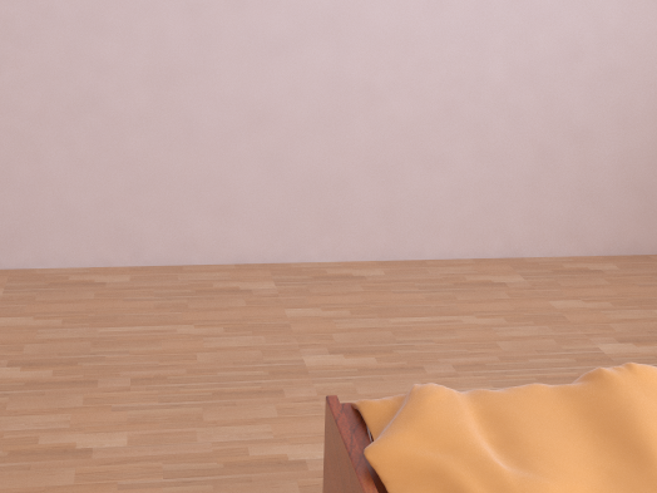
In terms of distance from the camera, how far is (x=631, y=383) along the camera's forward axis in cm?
191

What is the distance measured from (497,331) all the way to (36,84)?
5.18ft

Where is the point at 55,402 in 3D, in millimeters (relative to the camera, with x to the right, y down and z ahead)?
(-629, 357, 2609)

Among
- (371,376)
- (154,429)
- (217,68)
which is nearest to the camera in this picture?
(154,429)

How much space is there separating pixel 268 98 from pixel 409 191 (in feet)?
1.87

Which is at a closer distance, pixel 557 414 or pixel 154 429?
pixel 557 414

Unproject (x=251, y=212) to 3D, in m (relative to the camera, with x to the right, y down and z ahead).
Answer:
(-0.25, -0.11, 3.64)

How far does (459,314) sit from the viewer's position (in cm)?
327

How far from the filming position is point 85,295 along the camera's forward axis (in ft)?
10.9

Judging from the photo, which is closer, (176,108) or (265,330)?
(265,330)

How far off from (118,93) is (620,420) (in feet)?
7.07

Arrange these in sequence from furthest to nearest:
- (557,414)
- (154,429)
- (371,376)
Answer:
(371,376)
(154,429)
(557,414)

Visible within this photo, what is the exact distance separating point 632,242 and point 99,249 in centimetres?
183

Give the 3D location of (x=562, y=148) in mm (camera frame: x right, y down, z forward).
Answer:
(797, -333, 3759)

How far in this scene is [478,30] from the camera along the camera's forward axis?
3596mm

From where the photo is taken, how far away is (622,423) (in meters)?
1.77

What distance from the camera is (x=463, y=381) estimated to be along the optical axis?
278cm

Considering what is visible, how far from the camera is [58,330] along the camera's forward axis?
3.05 metres

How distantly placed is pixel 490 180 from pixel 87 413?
1727 mm

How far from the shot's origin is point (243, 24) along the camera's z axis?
3.47m

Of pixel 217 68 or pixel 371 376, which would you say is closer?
pixel 371 376

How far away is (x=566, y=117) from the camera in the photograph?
3.73 metres

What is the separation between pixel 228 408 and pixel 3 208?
129 cm
